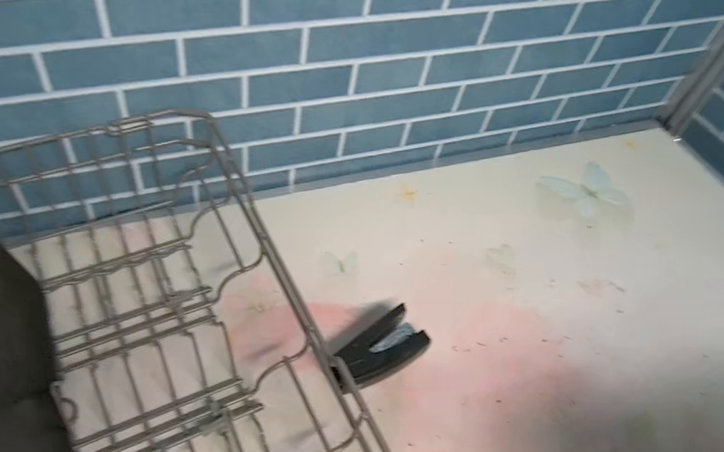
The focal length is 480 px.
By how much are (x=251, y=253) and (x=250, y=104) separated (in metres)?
0.155

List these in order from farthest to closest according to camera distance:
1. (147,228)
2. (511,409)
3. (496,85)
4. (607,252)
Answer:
(496,85)
(607,252)
(147,228)
(511,409)

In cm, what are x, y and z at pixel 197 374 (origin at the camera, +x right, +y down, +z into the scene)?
(-14.9, 12.6, 40.4)

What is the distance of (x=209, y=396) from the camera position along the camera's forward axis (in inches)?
15.50

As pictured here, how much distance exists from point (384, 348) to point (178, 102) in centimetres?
31.4

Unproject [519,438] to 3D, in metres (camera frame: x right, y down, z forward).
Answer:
(0.142, 0.184, 0.438)

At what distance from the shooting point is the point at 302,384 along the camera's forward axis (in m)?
0.421

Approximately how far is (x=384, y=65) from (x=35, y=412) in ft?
1.573

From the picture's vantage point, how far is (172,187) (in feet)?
1.768

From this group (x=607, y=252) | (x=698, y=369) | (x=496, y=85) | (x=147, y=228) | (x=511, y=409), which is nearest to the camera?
(x=511, y=409)

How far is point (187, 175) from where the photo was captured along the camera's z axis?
53.6 centimetres

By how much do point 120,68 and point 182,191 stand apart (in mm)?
140

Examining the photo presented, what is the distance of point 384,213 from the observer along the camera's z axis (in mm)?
588

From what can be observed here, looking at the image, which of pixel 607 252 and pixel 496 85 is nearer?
pixel 607 252

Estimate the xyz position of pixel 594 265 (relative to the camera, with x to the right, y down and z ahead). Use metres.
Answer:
(0.270, 0.049, 0.607)

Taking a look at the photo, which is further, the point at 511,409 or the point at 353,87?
the point at 353,87

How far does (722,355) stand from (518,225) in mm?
246

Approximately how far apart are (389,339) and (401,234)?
146 millimetres

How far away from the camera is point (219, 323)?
0.441 metres

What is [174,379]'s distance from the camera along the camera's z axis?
0.397 meters

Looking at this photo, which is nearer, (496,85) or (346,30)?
(346,30)

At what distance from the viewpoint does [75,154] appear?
18.63 inches

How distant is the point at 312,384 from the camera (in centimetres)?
42.5
